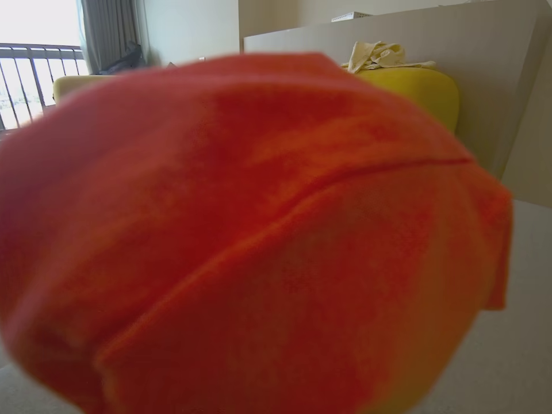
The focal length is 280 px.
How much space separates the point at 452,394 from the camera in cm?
22.8

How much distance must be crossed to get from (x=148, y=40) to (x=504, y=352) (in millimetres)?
2993

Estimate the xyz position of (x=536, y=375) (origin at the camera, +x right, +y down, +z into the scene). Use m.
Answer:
(0.234, 0.152, 0.242)

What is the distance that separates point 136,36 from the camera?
8.659 ft

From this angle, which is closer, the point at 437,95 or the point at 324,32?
the point at 437,95

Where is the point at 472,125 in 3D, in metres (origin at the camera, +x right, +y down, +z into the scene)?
(0.585, -0.244, 0.828)

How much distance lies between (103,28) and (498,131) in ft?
10.223

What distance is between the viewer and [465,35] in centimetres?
78.5

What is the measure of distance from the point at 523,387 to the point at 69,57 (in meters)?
3.529

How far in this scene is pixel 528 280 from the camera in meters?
0.368

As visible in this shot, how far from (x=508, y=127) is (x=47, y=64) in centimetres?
340.0

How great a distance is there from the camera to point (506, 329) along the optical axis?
0.291 metres

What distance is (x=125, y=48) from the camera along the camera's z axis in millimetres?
2661

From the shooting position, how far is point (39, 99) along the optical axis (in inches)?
101.15

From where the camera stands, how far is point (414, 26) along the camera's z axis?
34.53 inches

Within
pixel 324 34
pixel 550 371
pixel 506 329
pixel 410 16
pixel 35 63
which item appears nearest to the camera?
pixel 550 371

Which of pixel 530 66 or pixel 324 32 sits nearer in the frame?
pixel 530 66

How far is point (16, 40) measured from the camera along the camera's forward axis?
2345 millimetres

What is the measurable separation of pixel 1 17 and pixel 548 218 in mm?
3634

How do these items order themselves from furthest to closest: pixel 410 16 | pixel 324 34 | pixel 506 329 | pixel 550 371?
pixel 324 34, pixel 410 16, pixel 506 329, pixel 550 371

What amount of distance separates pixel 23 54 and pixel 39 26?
28.1cm

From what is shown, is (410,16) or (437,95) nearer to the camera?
(437,95)

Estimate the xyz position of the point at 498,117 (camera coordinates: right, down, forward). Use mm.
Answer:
(628, -252, 778)
